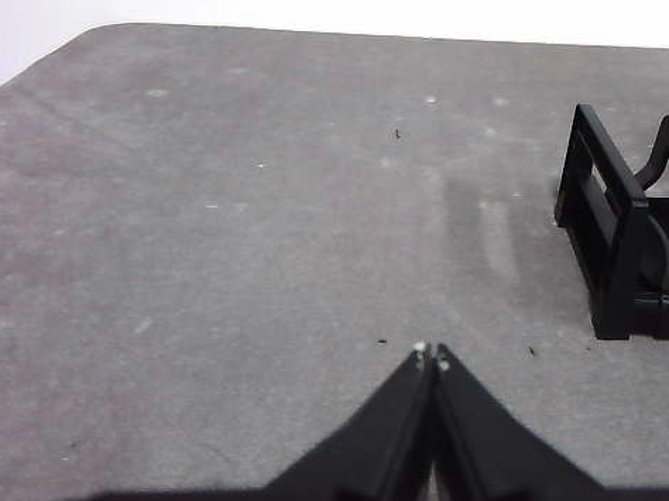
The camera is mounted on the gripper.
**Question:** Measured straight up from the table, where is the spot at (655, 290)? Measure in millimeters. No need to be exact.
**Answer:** Its height is 20 millimetres.

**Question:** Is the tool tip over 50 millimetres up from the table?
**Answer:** yep

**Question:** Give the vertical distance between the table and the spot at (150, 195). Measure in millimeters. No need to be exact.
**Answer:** It's 0 millimetres up.

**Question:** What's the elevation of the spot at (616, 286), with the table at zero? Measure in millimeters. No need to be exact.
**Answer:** Its height is 30 millimetres.

